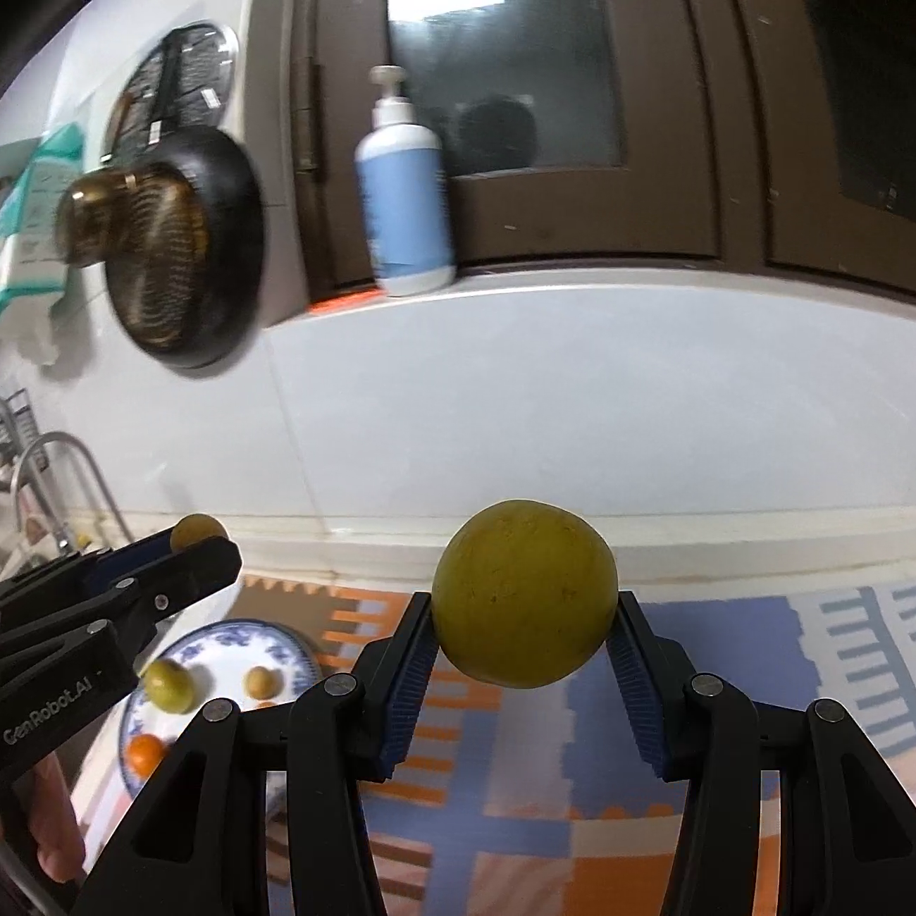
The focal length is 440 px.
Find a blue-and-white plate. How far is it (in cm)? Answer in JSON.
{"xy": [224, 650], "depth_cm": 30.7}
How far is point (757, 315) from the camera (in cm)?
25.5
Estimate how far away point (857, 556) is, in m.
0.331
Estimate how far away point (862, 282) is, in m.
0.276
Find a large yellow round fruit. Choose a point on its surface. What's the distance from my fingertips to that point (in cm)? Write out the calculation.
Where the fingertips would meet: at (526, 604), depth ≈ 12.9 cm
Large yellow round fruit: at (525, 583), depth ≈ 9.6 cm
Ahead = object depth - fingertip depth = 9.6 - 12.9 = -3.3 cm
Right of the fingertips ≈ 0.0 cm
Down from the fingertips ≈ -1.4 cm
Straight-line distance = sqrt(ahead^2 + right^2 + down^2) = sqrt((-3.3)^2 + 0.0^2 + (-1.4)^2) = 3.6 cm
